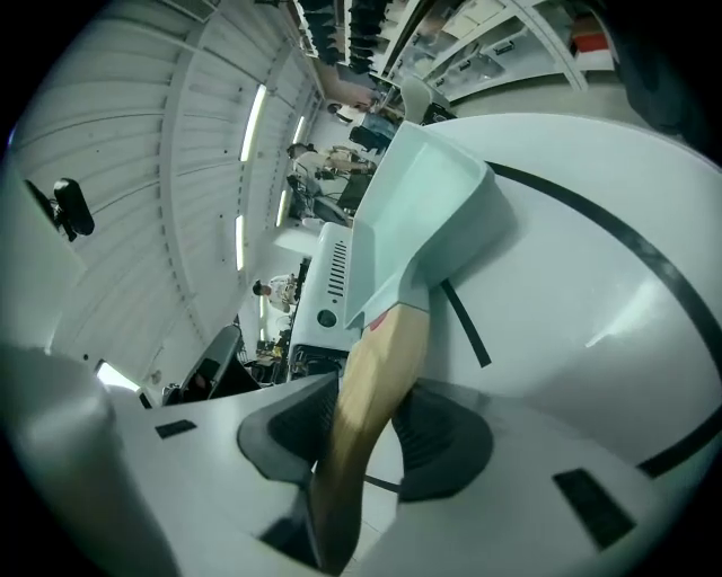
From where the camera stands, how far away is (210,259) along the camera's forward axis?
2659 mm

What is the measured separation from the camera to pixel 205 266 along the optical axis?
255.8 centimetres

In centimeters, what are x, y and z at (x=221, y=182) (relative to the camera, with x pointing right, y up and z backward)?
(-252.2, 192.5, -220.6)

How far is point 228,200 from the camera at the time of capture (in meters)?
2.641

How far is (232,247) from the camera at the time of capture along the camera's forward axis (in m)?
3.461

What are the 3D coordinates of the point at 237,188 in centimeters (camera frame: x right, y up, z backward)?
(-265.0, 213.3, -279.5)

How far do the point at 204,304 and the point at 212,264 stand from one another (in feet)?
2.798

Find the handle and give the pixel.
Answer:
(379, 372)

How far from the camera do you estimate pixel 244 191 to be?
2.976m

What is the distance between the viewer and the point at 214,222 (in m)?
2.468

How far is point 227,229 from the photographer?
117.48 inches

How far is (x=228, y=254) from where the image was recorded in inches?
131.12
